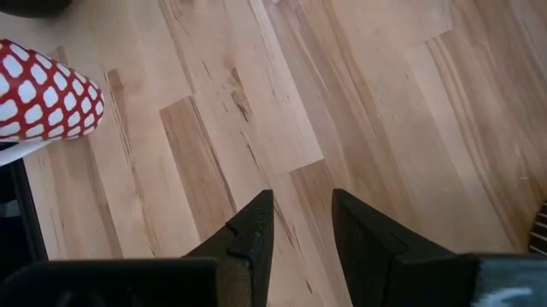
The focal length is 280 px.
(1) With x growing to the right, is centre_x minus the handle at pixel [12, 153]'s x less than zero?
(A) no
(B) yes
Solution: (A)
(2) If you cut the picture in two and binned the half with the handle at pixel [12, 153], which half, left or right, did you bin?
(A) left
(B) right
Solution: (A)
